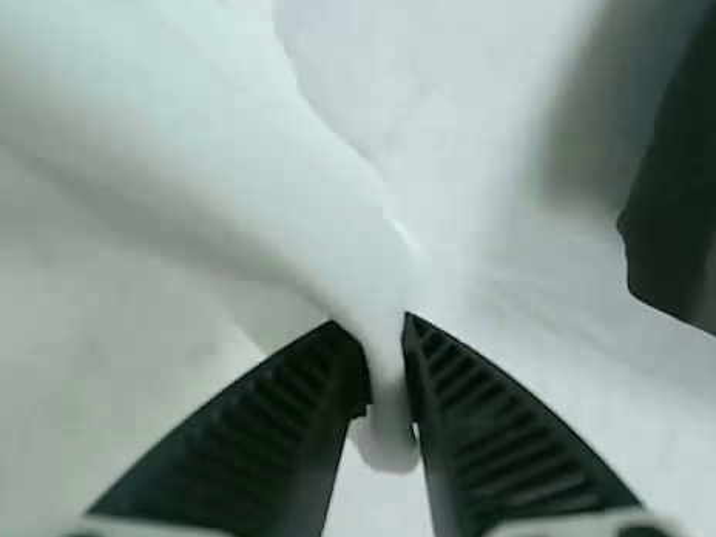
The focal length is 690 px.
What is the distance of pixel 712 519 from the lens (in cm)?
20.0

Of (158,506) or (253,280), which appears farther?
(253,280)

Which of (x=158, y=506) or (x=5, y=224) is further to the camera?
(x=5, y=224)

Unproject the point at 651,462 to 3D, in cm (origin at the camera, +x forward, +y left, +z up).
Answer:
(19.6, -8.4, -5.5)

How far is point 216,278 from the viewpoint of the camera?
0.173m

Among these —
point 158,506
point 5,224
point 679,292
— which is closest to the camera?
point 158,506

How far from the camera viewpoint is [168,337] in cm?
17.8

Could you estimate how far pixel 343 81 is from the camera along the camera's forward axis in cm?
17.7

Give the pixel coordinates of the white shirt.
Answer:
[222,125]

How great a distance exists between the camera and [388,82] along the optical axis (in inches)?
7.03

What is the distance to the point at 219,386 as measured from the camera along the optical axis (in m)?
0.182

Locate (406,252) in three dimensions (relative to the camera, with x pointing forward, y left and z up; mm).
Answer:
(183, -13, 4)

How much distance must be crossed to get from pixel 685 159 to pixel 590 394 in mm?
73

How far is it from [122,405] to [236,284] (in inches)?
1.63

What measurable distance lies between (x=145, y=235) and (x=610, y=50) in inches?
5.14

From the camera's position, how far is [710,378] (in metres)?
0.196

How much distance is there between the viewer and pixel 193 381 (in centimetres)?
18.0
